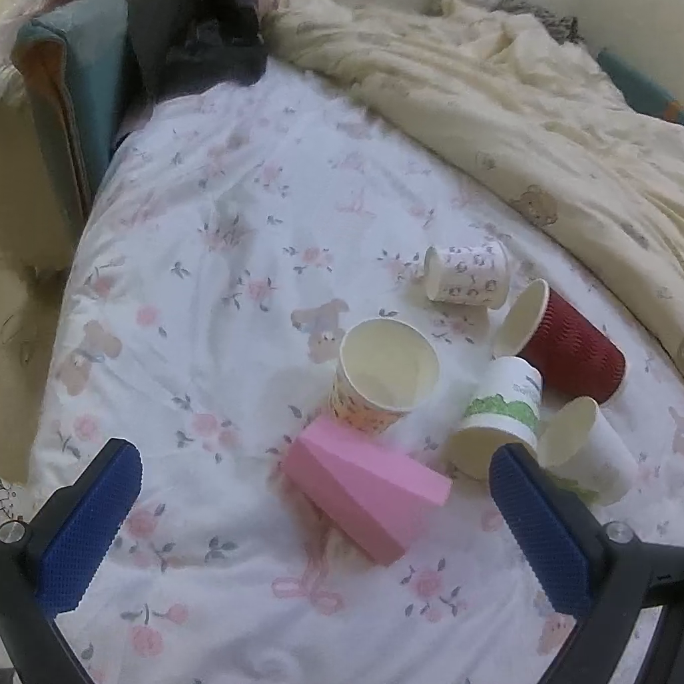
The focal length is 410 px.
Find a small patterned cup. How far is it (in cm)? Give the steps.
Location: (469, 276)
Endpoints: (467, 247), (467, 306)
Apparent size = 306 - 247 = 59 px
Real size ~ 5.4 cm
Distance = focal length * real size / apparent size = 410 * 5.4 / 59 = 37.5 cm
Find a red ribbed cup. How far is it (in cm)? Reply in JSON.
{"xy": [569, 349], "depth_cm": 29.8}
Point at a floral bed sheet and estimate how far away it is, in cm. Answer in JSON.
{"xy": [212, 246], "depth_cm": 37.4}
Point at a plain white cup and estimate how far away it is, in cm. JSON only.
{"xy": [589, 449], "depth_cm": 24.2}
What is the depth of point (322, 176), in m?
0.469
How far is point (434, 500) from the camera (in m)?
0.208
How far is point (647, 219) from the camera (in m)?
0.449
